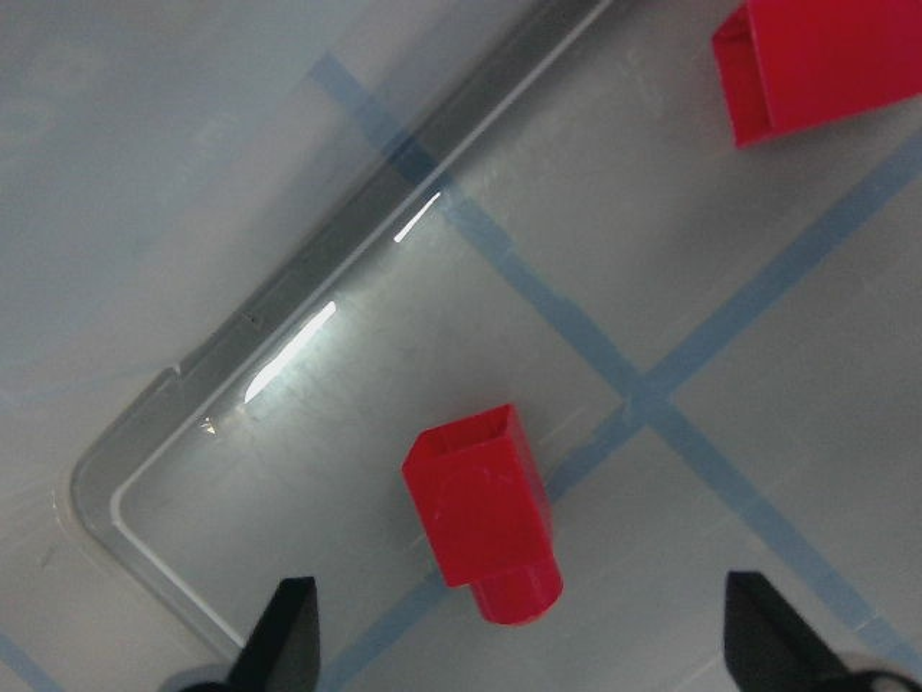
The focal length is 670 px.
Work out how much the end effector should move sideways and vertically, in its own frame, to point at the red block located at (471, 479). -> Left: 1.1 cm, up: 2.2 cm.
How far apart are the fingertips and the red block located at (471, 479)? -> ~2.9 cm.
